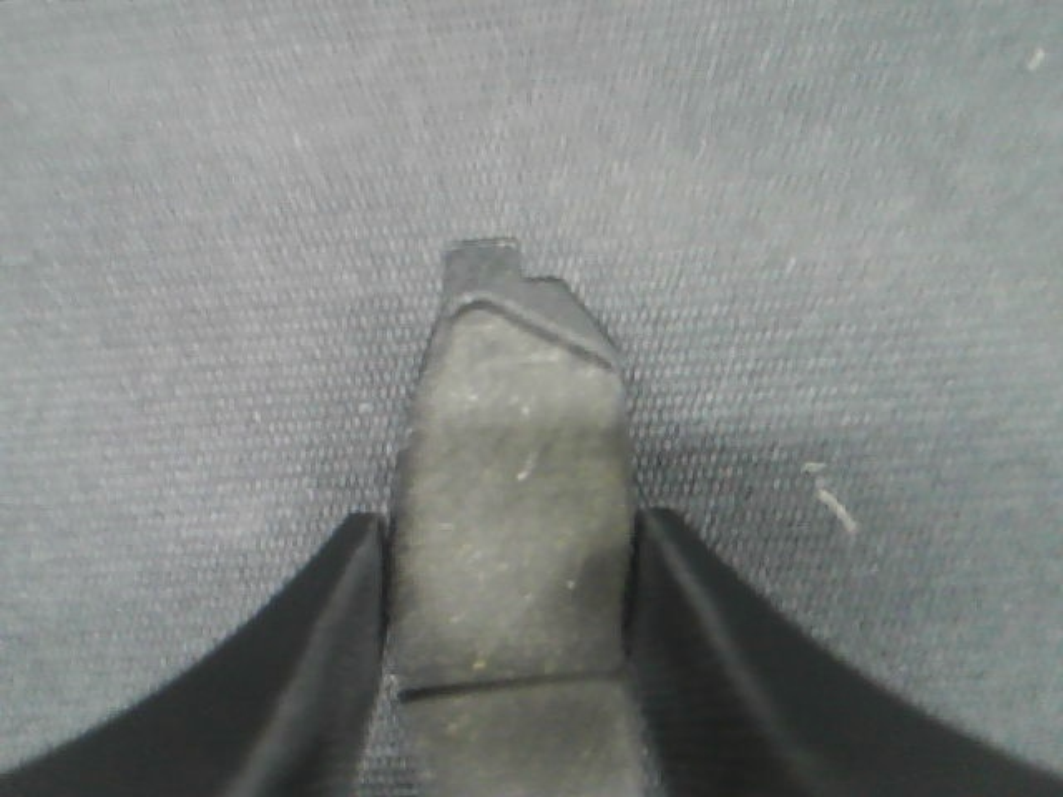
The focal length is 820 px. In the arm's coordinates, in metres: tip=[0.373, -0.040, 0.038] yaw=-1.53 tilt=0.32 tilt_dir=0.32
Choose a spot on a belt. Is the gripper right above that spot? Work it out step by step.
Belt: pixel (519, 515)
Going straight down, the gripper lands at: (514, 565)
Gap right in the image ≈ 0.001 m
Gap up in the image ≈ 0.008 m
Image right, in the arm's axes = (cos(yaw), sin(yaw)) = (cos(-1.53), sin(-1.53)) = (0.041, -0.999)
Image up, in the arm's axes = (-sin(yaw), cos(yaw)) = (0.999, 0.041)
Move = gap right × image right + gap up × image up = 0.001 × (0.041, -0.999) + 0.008 × (0.999, 0.041) = (0.008, -0.001) m
Goal = tip + move = (0.373, -0.040) + (0.008, -0.001) = (0.381, -0.041) m
Length of the move = √(0.008² + (-0.001)²) = 0.008 m
Lined up (within 0.02 m)? 0.008 < 0.02, so yes
